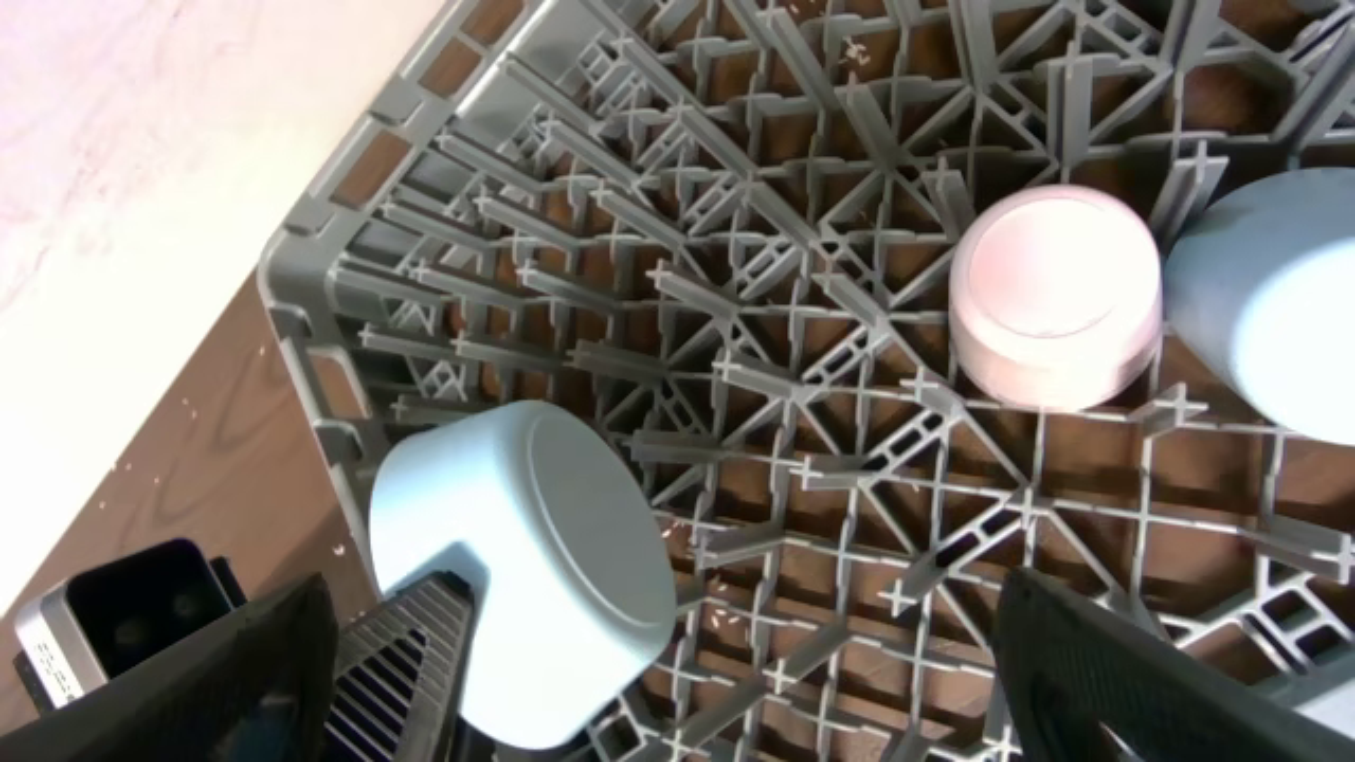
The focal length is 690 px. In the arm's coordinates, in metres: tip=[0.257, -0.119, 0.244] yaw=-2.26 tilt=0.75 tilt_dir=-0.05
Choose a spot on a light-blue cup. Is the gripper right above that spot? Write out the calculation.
Light-blue cup: at (1258, 276)
Spot straight below the gripper: (936, 533)
Error right in the picture ≈ 0.101 m
Error up in the picture ≈ 0.078 m
Picture right, in the arm's axes = (cos(yaw), sin(yaw)) = (cos(-2.26), sin(-2.26)) = (-0.636, -0.772)
Picture up, in the arm's axes = (-sin(yaw), cos(yaw)) = (0.772, -0.636)
Move = error right · picture right + error up · picture up = 0.101 · (-0.636, -0.772) + 0.078 · (0.772, -0.636) = (-0.004, -0.128) m
Goal = tip + move = (0.257, -0.119) + (-0.004, -0.128) = (0.253, -0.247) m
Distance to move = √((-0.004)² + (-0.128)²) = 0.128 m
Lined up (within 0.02 m)? 0.128 ≥ 0.02, so no
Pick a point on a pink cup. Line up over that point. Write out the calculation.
Pink cup: at (1055, 271)
Spot straight below the gripper: (936, 533)
Error right in the picture ≈ 0.052 m
Error up in the picture ≈ 0.084 m
Picture right, in the arm's axes = (cos(yaw), sin(yaw)) = (cos(-2.26), sin(-2.26)) = (-0.636, -0.772)
Picture up, in the arm's axes = (-sin(yaw), cos(yaw)) = (0.772, -0.636)
Move = error right · picture right + error up · picture up = 0.052 · (-0.636, -0.772) + 0.084 · (0.772, -0.636) = (0.032, -0.094) m
Goal = tip + move = (0.257, -0.119) + (0.032, -0.094) = (0.289, -0.213) m
Distance to move = √(0.032² + (-0.094)²) = 0.099 m
Lined up to begin with (within 0.02 m)? 0.099 ≥ 0.02, so no
